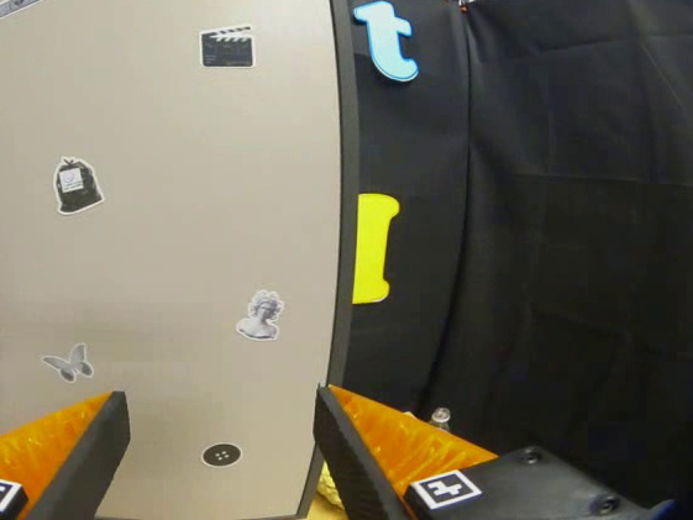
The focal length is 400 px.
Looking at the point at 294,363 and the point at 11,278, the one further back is the point at 294,363.
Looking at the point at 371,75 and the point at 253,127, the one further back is the point at 371,75.
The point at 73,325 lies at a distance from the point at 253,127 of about 238 mm.
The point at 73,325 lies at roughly 272 mm from the camera.
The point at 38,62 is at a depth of 213 mm.
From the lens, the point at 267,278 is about 323 mm away.
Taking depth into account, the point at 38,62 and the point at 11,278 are 210 mm apart.
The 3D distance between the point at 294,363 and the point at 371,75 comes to 756 mm.
